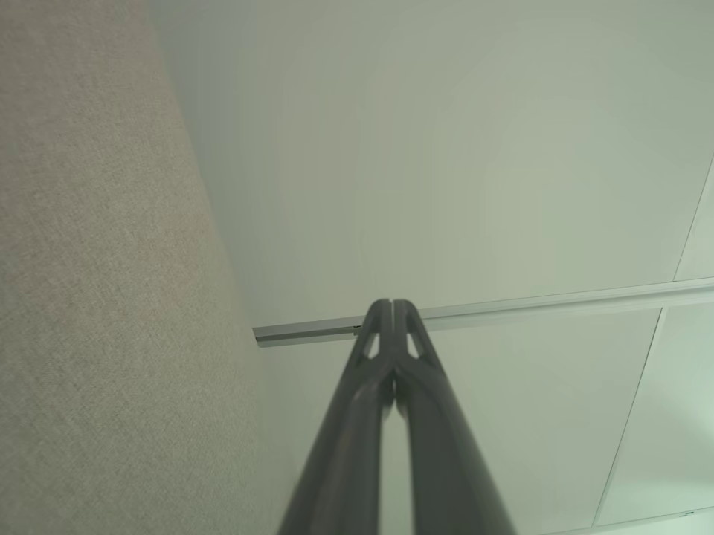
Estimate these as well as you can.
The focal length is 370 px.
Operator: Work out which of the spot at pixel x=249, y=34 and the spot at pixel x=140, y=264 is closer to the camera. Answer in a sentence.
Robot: Checking the spot at pixel x=249, y=34 against the spot at pixel x=140, y=264, the one with less depth is the spot at pixel x=140, y=264.
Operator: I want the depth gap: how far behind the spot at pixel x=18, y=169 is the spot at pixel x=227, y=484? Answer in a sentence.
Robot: Seen from the camera, the spot at pixel x=227, y=484 lies further off than the spot at pixel x=18, y=169 by about 0.179 meters.
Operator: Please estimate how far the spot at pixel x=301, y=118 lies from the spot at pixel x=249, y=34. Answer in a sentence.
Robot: The direct distance between the spot at pixel x=301, y=118 and the spot at pixel x=249, y=34 works out to 0.124 meters.
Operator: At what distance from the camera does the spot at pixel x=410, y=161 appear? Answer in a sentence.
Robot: The z-distance from the camera to the spot at pixel x=410, y=161 is 0.406 meters.
